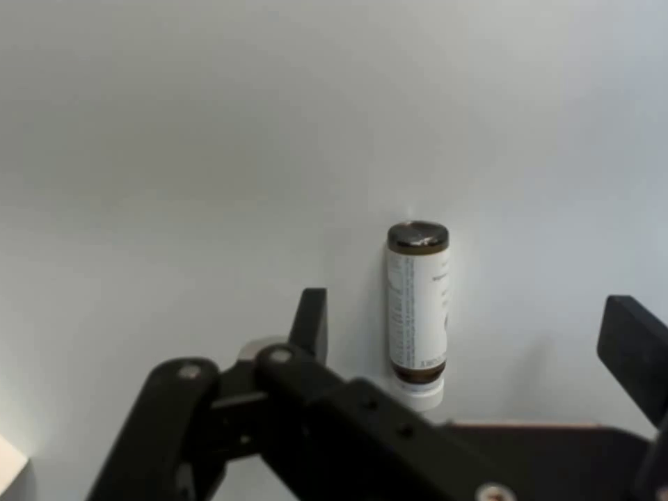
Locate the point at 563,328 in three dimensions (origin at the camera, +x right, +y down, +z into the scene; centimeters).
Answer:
(9.9, 3.3, 21.3)

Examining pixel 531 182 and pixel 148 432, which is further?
pixel 531 182

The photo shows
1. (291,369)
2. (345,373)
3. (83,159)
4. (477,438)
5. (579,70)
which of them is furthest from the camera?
(345,373)

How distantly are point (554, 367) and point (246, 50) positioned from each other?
18.2 cm

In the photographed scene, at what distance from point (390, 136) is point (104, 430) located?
199mm

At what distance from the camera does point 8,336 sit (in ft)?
0.799

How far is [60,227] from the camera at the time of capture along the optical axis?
22.1 cm

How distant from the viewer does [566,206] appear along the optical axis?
194 mm

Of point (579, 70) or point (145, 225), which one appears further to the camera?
point (145, 225)

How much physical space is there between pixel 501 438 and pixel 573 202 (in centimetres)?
13.1

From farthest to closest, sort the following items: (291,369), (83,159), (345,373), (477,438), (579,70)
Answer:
(345,373) > (83,159) > (579,70) > (291,369) > (477,438)

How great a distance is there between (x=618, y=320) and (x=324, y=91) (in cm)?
12.5

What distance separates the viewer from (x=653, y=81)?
0.174 metres

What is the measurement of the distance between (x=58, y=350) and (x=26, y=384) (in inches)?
1.09

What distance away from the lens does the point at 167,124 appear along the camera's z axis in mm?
200

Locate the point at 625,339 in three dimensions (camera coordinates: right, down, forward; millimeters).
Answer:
(83, 25, 140)

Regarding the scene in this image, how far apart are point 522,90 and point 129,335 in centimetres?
19.4

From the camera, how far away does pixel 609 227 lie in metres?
0.195

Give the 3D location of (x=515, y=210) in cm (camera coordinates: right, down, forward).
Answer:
(7.1, -1.6, 19.6)

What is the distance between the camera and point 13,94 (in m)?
0.203

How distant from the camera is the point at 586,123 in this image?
7.15 inches

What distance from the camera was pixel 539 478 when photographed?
8.1 cm
